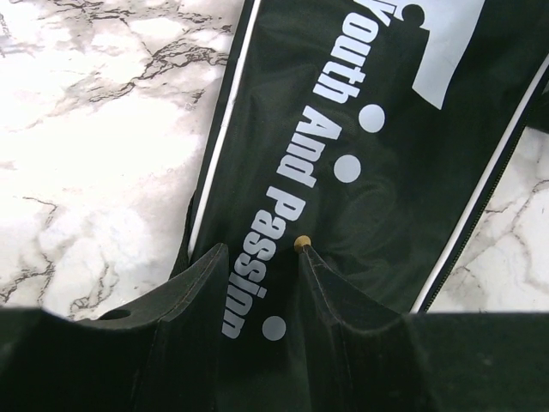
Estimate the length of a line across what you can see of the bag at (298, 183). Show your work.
True size ≈ 14.0 cm
Edges: (204, 158), (472, 229)
Apparent size = √((472 − 204)² + (229 − 158)²) = 277 px
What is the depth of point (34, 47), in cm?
14.5
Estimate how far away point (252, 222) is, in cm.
15.3
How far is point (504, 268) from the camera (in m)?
0.214
